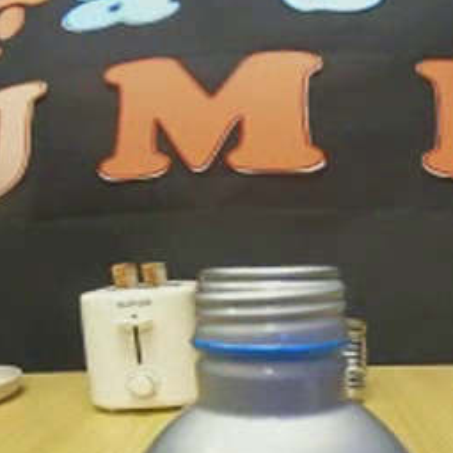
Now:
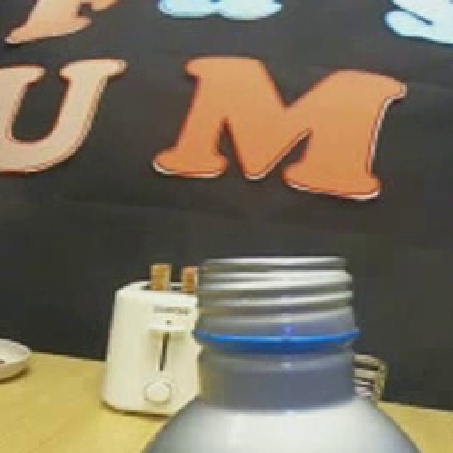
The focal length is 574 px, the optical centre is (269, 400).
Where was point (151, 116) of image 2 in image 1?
[85, 129]
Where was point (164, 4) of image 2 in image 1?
[66, 22]
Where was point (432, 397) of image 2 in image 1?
[428, 352]
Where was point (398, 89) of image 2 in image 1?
[315, 62]
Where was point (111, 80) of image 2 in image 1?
[36, 102]
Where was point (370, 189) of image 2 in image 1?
[314, 160]
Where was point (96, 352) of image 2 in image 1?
[80, 360]
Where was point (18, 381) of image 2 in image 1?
[13, 400]
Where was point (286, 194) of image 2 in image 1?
[234, 179]
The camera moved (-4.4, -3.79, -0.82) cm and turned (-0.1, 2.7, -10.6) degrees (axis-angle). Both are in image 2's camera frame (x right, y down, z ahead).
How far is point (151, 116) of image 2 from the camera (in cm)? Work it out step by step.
Same point in image 1: (85, 129)
Lens distortion: too large to triangulate
Depth by eye ≈ 84.7 cm
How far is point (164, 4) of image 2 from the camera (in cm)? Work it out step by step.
Same point in image 1: (66, 22)
Lens distortion: too large to triangulate
Depth by eye ≈ 78.4 cm
